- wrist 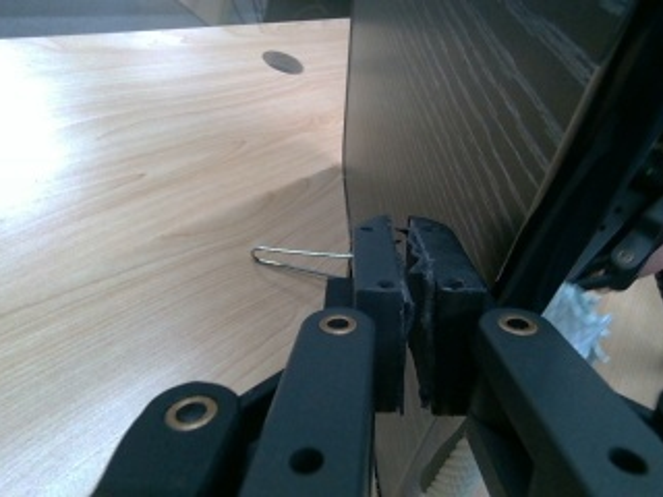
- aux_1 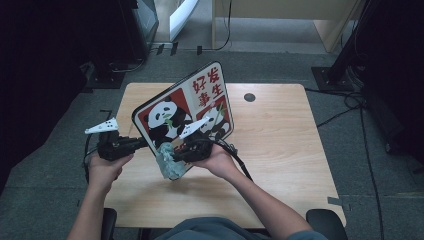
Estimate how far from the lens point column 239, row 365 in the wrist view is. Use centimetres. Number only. 25.8
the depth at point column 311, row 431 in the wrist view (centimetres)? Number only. 5.3
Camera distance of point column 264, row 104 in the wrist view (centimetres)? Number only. 45.0
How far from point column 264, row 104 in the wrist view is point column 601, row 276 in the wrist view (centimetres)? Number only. 36.5
